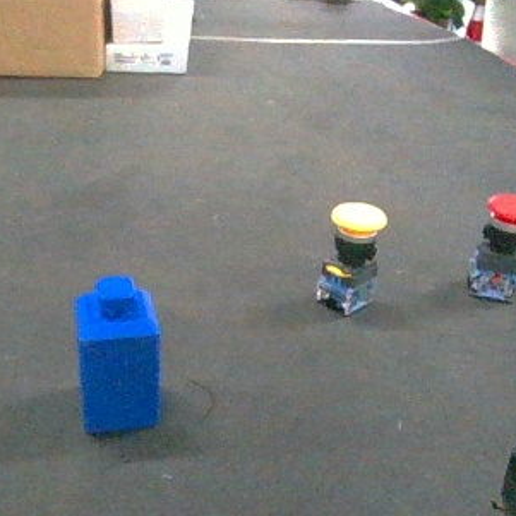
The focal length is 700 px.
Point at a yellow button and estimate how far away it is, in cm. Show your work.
Pixel: (362, 222)
Edges: (331, 220), (386, 220)
Span in the image = 386 - 331 = 55 px
True span ≈ 3.9 cm
Depth = focal length × true span / span in the image = 700 × 3.9 / 55 = 49.6 cm
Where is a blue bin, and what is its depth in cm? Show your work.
Pixel: (115, 316)
Edges: (115, 276), (125, 428)
Span in the image = √((125 - 115)² + (428 - 276)²) = 152 px
True span ≈ 9.3 cm
Depth = focal length × true span / span in the image = 700 × 9.3 / 152 = 42.8 cm
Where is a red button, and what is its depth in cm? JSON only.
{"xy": [515, 210], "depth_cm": 52.0}
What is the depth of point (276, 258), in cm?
61.1
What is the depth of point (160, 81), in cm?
114.9
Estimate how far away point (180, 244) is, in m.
0.64
